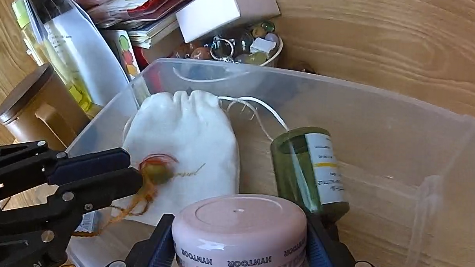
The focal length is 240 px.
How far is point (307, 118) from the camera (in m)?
0.16
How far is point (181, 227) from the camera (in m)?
0.09
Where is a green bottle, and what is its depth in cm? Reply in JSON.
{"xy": [304, 162], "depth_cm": 12.8}
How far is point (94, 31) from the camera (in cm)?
17.9
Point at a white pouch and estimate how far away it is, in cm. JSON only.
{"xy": [188, 128], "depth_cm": 17.6}
